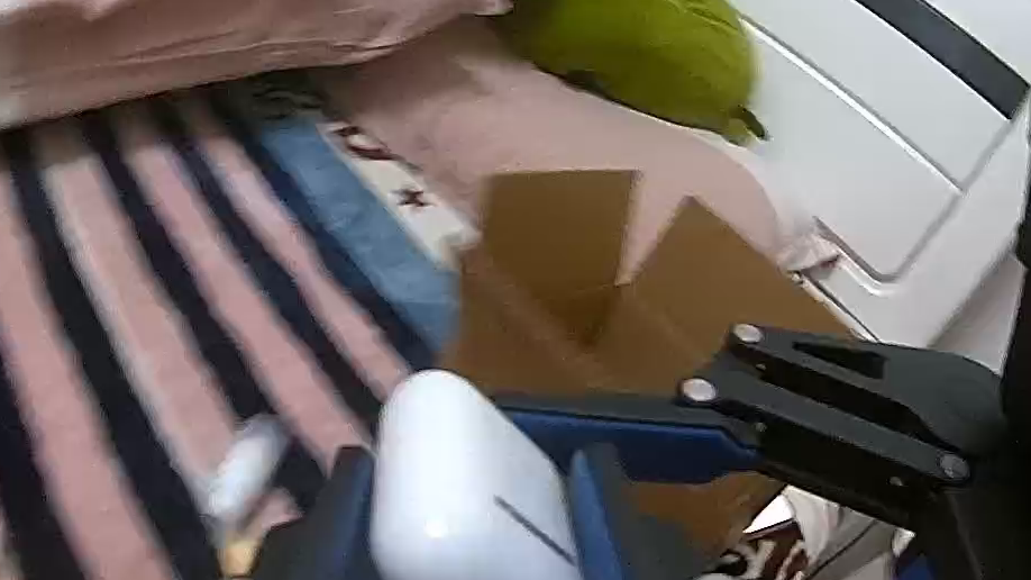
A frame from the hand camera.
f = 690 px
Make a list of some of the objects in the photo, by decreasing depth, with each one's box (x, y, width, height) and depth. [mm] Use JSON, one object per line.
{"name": "brown cardboard box", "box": [442, 171, 405, 382], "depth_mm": 377}
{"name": "white plastic tube", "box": [201, 415, 89, 127], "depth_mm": 311}

